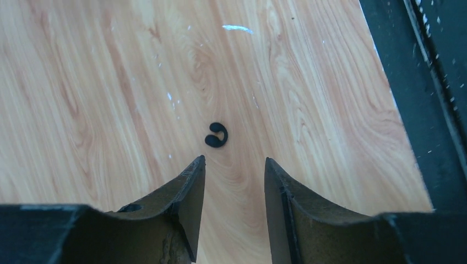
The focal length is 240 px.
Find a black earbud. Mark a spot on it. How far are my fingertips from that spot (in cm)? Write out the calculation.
Where the fingertips would meet: pixel (235, 162), depth ≈ 14.9 cm
Black earbud: pixel (213, 141), depth ≈ 25.5 cm
Forward = object depth - fingertip depth = 25.5 - 14.9 = 10.6 cm
Right of the fingertips ≈ -2.5 cm
Down from the fingertips ≈ -1.0 cm
Total distance = sqrt(forward^2 + right^2 + down^2) = sqrt(10.6^2 + (-2.5)^2 + (-1.0)^2) = 10.9 cm
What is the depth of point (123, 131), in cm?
30.1
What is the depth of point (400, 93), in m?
0.208
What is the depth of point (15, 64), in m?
0.350
